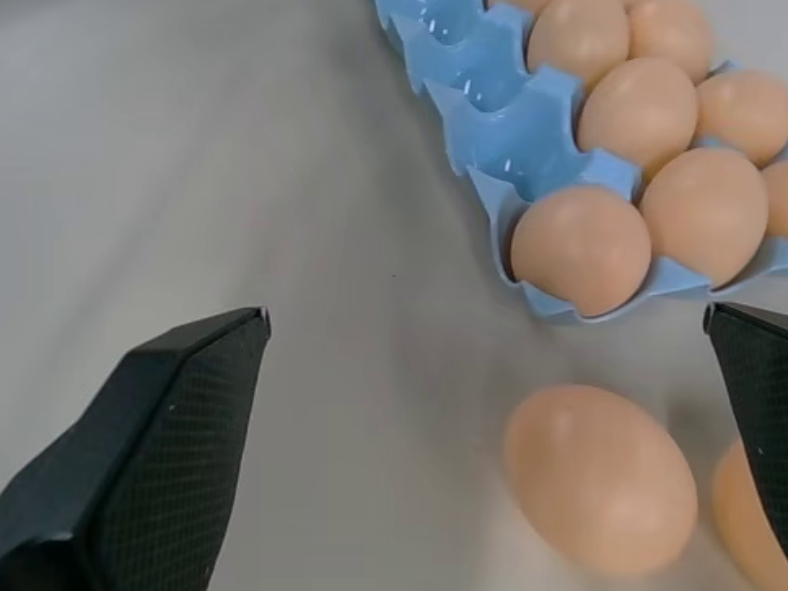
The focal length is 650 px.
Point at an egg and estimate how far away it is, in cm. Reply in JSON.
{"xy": [601, 479], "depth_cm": 14.0}
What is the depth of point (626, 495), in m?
0.138
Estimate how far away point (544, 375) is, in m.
0.196
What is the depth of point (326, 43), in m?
0.309
